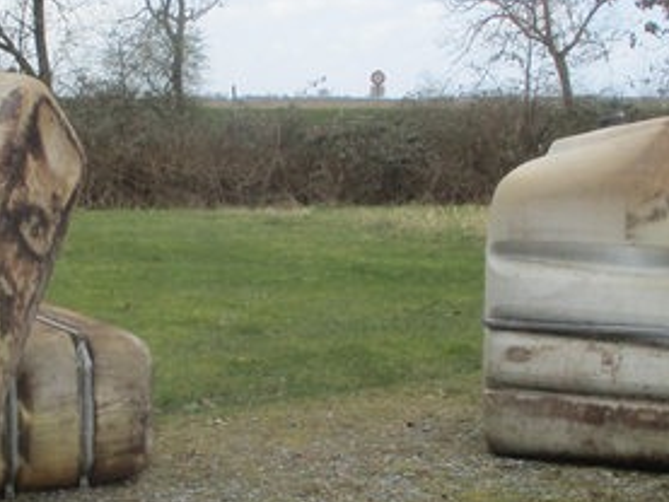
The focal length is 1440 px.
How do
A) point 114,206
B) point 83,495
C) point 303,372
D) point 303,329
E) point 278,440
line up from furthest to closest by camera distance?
point 114,206 → point 303,329 → point 303,372 → point 278,440 → point 83,495

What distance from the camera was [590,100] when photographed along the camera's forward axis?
93.4ft

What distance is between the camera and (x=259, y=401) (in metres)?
7.00

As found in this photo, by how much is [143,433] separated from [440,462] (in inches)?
47.6

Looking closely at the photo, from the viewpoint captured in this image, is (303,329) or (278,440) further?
(303,329)

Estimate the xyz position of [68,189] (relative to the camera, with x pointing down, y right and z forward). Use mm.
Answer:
(-206, -891, 4793)

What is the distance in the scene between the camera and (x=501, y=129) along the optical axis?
2673 cm

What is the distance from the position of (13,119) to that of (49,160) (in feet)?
0.61

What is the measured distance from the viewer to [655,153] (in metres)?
5.43

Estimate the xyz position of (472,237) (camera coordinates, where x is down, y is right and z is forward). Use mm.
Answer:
(-157, 1642, 17459)

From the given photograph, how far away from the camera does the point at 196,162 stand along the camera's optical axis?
26301mm

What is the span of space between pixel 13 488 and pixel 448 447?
188 centimetres

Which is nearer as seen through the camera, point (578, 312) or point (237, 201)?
point (578, 312)

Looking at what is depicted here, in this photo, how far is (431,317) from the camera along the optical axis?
10093 millimetres

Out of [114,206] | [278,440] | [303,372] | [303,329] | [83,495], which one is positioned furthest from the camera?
[114,206]

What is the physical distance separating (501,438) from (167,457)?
132 centimetres

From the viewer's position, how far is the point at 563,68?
1266 inches

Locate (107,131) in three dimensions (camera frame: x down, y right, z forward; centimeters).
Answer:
(-227, -432, 2725)

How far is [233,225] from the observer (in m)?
19.6

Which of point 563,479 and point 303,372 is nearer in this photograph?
point 563,479

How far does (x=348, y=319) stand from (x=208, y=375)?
93.7 inches

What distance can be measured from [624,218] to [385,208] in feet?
62.5

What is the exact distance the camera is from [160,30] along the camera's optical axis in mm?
35043
